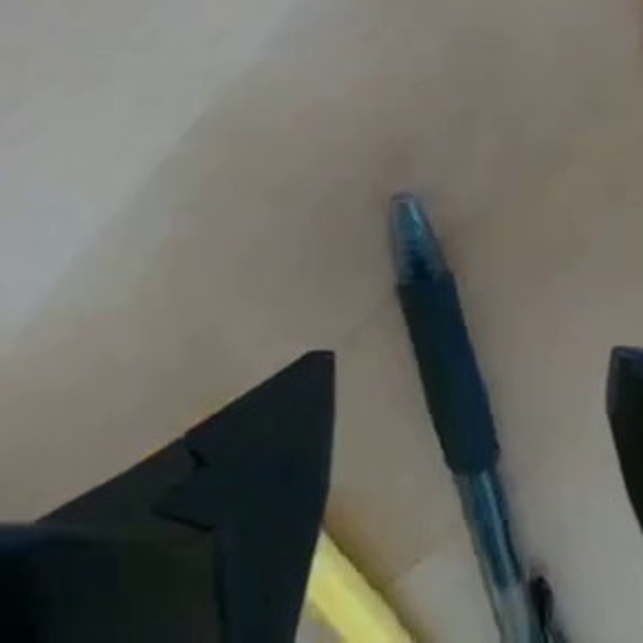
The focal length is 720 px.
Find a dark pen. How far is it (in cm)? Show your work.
Location: (445, 379)
Edges: (436, 431), (491, 414)
Size in pixels = √((491 - 436)² + (431 - 414)²) = 58 px
True size ≈ 1.1 cm
Distance from the camera = focal length × true size / size in pixels = 720 × 1.1 / 58 = 13.7 cm
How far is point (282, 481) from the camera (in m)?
0.08
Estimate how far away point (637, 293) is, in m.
0.13
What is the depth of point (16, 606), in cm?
3.6
